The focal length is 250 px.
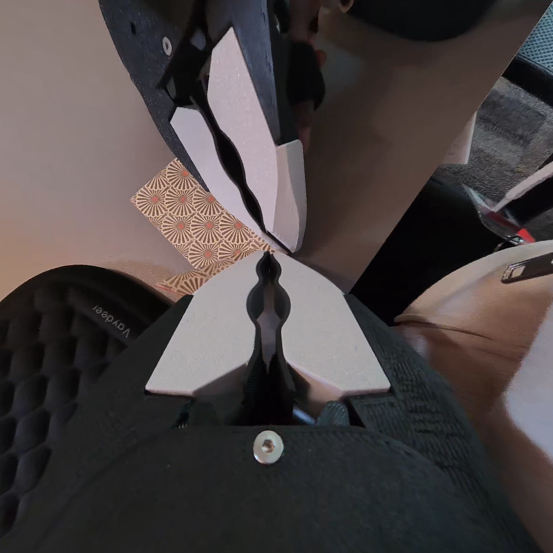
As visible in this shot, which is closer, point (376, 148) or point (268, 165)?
point (268, 165)

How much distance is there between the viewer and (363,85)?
0.170m

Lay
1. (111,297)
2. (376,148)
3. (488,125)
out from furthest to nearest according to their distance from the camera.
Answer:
(488,125) → (376,148) → (111,297)

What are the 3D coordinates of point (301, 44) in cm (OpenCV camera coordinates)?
(1.0, -9.6, 10.4)

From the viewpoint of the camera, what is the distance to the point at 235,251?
0.150m

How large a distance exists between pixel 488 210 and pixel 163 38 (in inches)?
12.57

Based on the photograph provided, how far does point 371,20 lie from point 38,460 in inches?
12.67

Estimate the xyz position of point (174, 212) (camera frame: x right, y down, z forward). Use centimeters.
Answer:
(-6.4, -4.0, 15.6)

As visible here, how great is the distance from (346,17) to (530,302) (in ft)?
0.721

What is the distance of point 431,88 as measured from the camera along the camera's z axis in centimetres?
16.7

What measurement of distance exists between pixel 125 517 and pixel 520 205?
0.484 meters

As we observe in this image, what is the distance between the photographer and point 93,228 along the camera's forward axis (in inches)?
6.15

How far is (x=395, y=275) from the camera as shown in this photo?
9.27 inches

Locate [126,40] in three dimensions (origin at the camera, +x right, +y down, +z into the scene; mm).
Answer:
(-69, -108, 113)

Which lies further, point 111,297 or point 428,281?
point 428,281

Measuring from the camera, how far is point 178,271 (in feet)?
0.489

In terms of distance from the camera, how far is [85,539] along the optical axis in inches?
1.52

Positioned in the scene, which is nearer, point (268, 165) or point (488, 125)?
point (268, 165)

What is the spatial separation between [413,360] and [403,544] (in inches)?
1.62

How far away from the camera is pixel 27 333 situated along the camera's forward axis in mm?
124

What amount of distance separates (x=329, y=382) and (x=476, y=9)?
0.812 feet

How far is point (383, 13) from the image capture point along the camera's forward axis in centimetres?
17.1

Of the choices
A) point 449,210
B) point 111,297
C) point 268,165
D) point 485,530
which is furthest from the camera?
point 449,210
